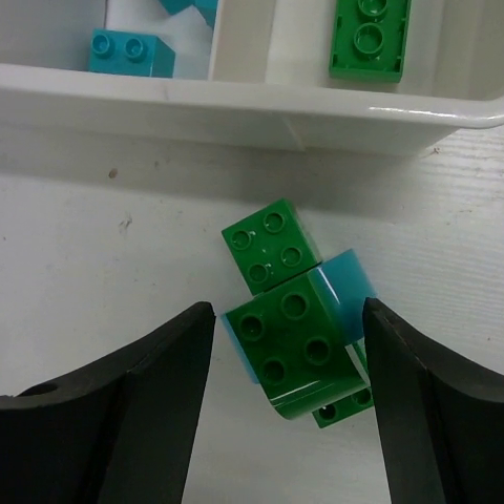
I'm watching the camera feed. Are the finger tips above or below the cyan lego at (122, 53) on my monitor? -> The finger tips appear below the cyan lego at (122, 53) in the photo.
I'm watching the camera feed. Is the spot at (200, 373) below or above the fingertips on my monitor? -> The spot at (200, 373) appears below the fingertips in the photo.
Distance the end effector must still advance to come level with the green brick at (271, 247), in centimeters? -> It's 2.9 centimeters.
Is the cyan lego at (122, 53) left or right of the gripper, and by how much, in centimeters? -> 7.5 centimeters to the left, approximately.
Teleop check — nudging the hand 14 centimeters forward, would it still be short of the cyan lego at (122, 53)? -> No.
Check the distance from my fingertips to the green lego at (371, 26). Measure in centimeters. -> 12.6 centimeters from the fingertips.
